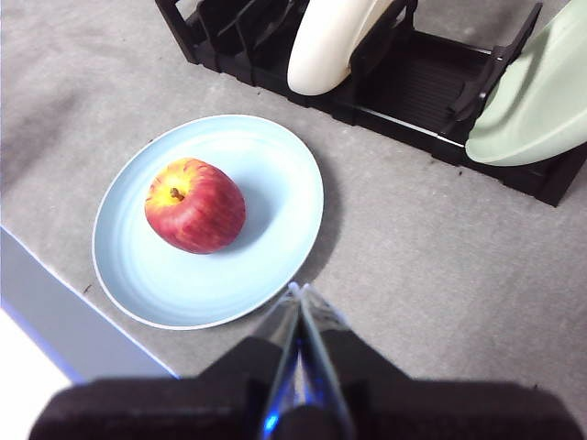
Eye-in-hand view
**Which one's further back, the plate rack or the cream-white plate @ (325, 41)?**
the plate rack

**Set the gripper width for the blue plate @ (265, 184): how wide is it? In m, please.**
around 0.200m

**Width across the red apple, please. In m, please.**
around 0.076m

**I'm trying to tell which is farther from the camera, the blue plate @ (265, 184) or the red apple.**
the blue plate

